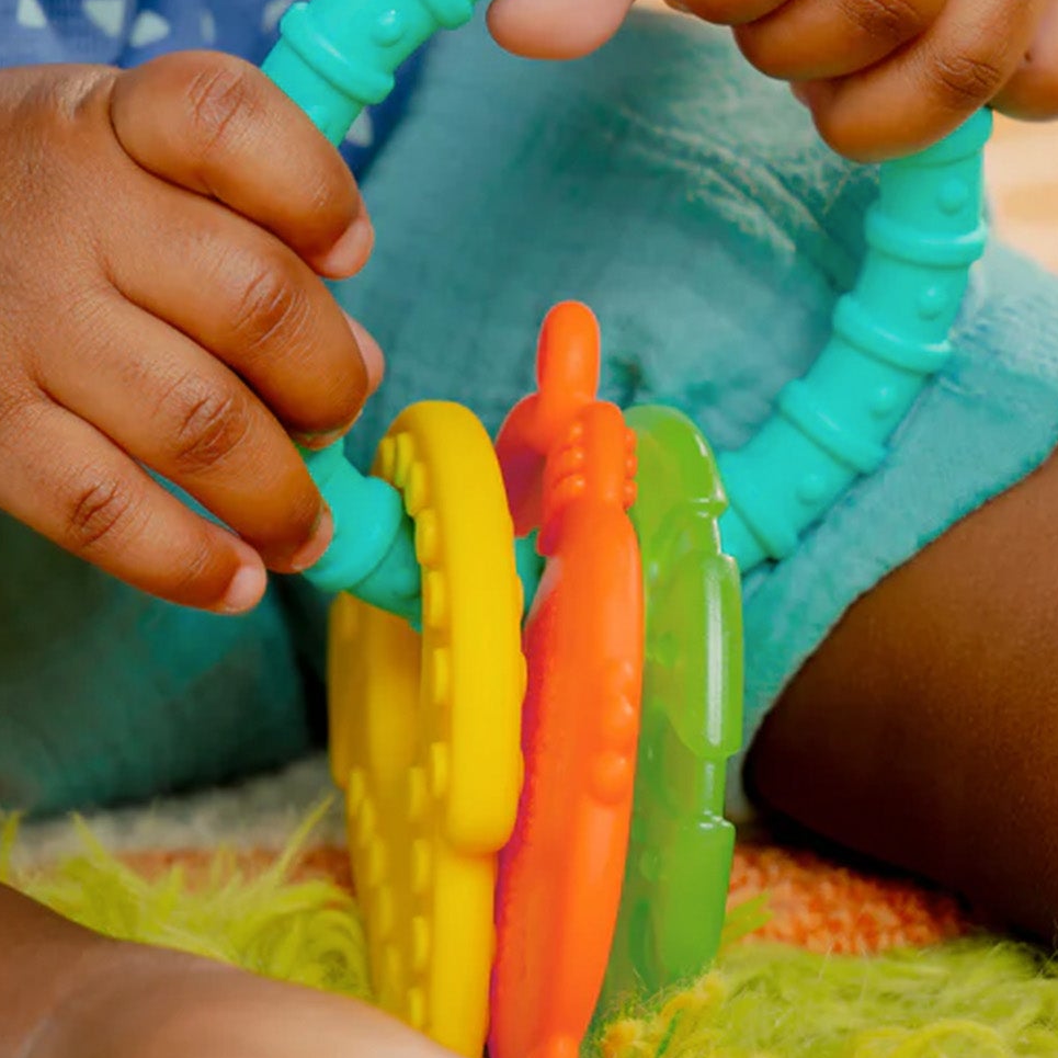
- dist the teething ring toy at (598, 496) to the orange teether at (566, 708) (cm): 2.2
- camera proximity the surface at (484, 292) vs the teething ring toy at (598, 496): teething ring toy at (598, 496)
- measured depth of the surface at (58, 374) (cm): 31.0
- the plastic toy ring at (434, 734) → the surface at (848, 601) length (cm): 7.2
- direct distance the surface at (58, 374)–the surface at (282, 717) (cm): 10.6
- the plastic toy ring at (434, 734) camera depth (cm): 31.0
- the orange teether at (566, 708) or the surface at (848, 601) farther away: surface at (848, 601)
